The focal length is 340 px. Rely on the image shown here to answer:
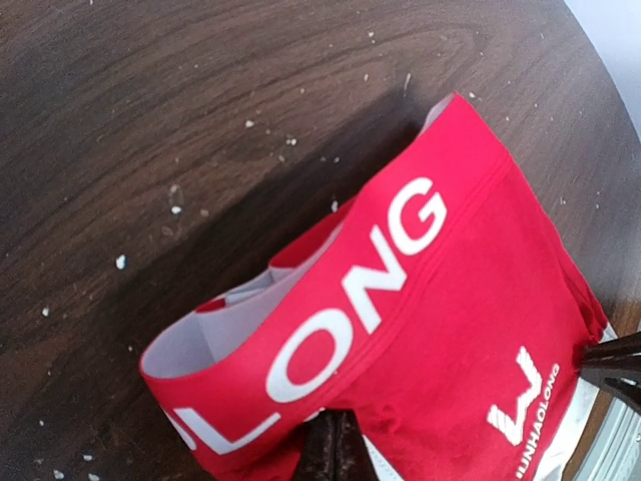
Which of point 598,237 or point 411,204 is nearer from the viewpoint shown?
point 411,204

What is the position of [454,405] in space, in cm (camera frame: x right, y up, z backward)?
(4.5, -5.6, -10.8)

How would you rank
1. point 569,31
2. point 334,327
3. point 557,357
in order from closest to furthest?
point 334,327
point 557,357
point 569,31

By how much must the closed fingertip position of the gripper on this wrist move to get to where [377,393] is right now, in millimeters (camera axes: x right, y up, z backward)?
(13, 8, -3)

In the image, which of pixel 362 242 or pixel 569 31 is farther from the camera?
pixel 569 31

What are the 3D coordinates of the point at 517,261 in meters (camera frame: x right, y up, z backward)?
(0.081, -0.005, -0.130)

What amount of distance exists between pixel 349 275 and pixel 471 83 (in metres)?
0.126

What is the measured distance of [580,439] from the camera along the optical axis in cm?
15.8

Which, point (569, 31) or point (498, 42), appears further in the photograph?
point (569, 31)

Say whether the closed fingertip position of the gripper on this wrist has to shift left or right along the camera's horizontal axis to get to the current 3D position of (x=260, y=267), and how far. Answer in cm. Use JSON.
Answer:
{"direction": "left", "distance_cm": 2.1}

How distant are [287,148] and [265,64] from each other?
3.3 centimetres

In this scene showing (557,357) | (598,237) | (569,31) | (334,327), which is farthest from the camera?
(569,31)

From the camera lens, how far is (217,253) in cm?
9.1

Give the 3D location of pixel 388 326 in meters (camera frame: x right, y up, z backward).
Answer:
(0.015, -0.020, -0.086)

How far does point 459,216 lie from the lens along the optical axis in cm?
10.5

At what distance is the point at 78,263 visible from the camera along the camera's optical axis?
76 mm

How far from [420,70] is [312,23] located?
0.050 m

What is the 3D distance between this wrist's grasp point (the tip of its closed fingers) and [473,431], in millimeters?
58

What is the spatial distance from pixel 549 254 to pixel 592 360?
7.1 centimetres

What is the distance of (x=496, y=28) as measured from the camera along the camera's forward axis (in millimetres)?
161

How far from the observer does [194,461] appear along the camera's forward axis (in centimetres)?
8.1

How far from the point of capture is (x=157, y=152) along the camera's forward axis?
0.087 meters

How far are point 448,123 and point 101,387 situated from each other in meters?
0.131

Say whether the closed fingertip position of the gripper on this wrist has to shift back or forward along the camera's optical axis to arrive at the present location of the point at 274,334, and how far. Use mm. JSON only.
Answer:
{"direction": "back", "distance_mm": 28}

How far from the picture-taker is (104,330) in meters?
0.077

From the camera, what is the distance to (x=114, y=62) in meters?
0.082
